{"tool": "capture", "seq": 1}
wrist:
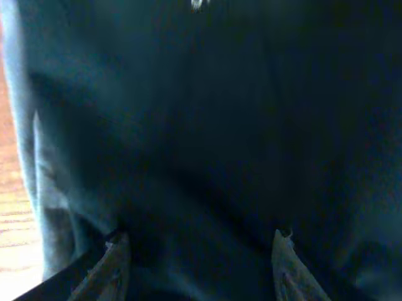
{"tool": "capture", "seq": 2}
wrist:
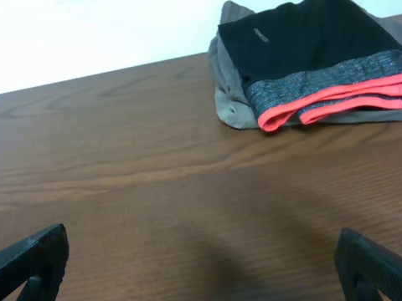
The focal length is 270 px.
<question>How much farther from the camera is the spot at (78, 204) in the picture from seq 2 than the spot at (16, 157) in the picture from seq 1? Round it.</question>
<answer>12 cm</answer>
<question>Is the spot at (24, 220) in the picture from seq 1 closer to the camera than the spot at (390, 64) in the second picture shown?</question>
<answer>yes</answer>
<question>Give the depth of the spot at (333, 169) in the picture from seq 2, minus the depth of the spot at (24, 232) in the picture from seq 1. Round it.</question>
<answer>9 cm</answer>
